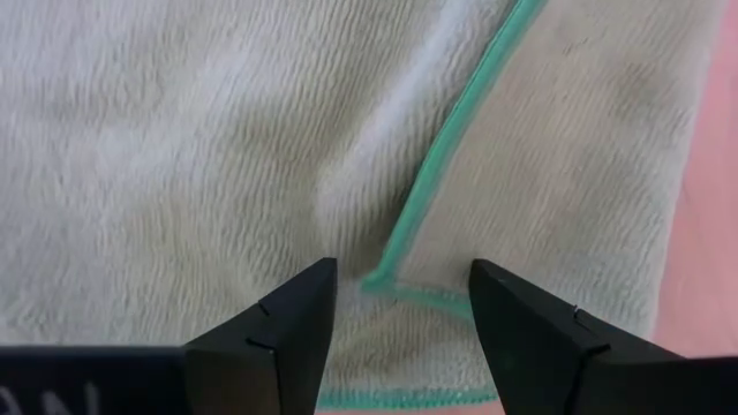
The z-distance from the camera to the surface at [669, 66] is 111mm.
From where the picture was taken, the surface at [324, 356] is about 90mm away.
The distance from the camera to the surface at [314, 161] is 115mm.
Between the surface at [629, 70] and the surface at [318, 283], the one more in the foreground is the surface at [318, 283].
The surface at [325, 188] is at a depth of 114mm.
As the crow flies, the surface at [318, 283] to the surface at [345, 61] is 67mm.
